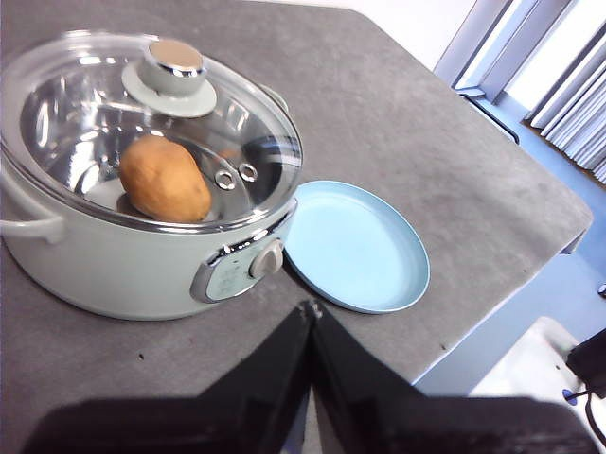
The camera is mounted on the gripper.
(1) Which way, and how far, should the hand shift sideways to be centered on the orange-brown potato near x=163, y=179?
Solution: left: 12 cm
(2) Report the depth value at the orange-brown potato near x=163, y=179.
Solution: approx. 36 cm
(3) Is the plate near x=360, y=248 located on the left relative to the gripper in this image? True or false?
Solution: false
(4) How far must you still advance to be level with the plate near x=360, y=248?
Solution: approx. 39 cm
